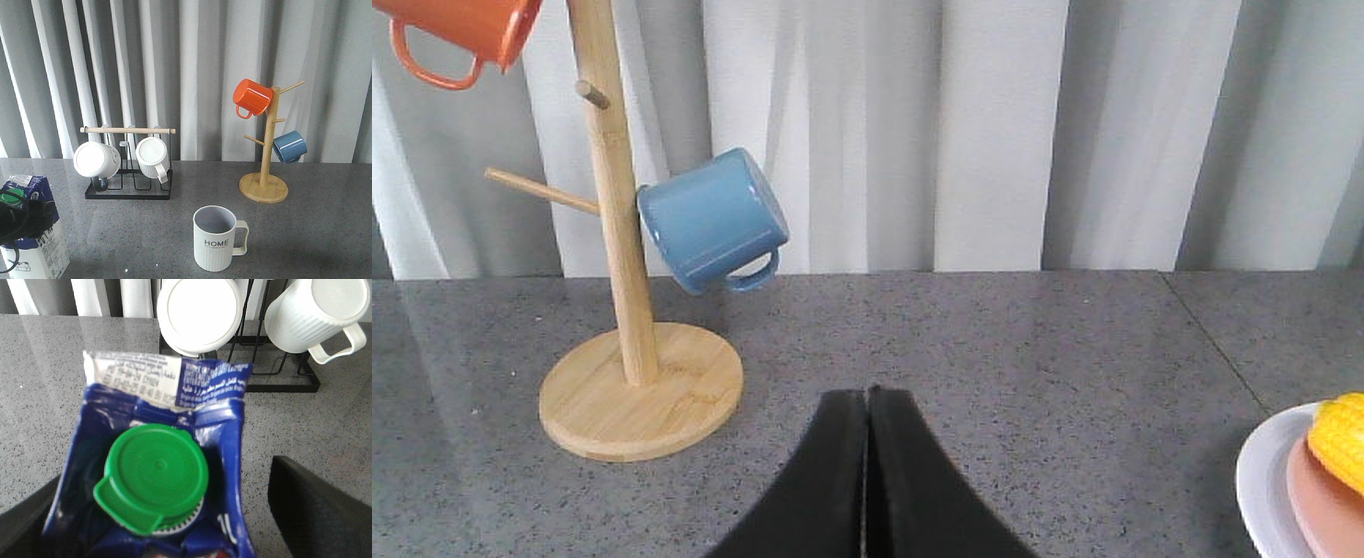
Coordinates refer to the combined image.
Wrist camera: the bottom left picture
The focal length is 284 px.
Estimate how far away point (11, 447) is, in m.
0.319
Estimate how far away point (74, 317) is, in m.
0.528
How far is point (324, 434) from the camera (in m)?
0.355
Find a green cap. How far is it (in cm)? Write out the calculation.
Pixel: (155, 475)
Opposite edges: (133, 533), (176, 428)
Span in pixels = sqrt((176 - 133)**2 + (533 - 428)**2) = 113 px
Real span ~ 3.4 cm
Depth = focal length * real span / span in pixels = 284 * 3.4 / 113 = 8.5 cm
